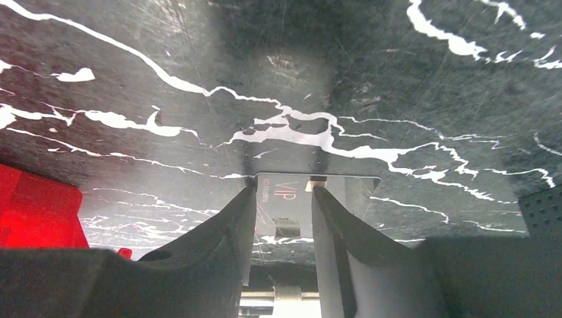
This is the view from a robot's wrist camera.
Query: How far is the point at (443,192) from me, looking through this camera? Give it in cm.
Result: ~15.2 centimeters
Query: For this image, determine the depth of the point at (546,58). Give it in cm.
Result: ~8.1 centimeters
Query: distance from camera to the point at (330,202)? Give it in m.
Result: ~0.122 meters
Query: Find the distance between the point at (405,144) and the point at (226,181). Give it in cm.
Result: ~7.5 centimeters
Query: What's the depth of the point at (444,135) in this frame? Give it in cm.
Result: ~11.1 centimeters
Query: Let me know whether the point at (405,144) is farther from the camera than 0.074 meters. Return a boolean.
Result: true
